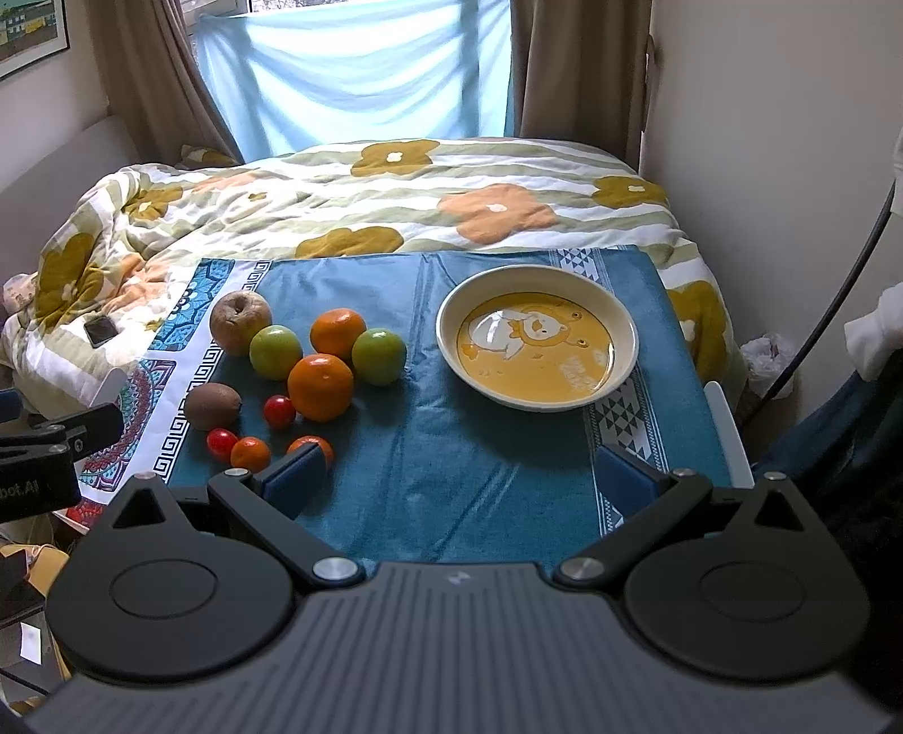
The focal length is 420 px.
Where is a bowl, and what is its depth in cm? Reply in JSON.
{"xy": [512, 279], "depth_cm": 48.0}
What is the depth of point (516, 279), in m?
0.48
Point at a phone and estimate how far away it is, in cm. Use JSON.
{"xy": [101, 330], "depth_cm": 76.9}
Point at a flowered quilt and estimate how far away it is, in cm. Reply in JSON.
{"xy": [123, 258], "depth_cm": 90.1}
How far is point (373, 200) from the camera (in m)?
1.08
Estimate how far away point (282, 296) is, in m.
0.51
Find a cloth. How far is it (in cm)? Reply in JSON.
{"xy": [578, 67], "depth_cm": 125.6}
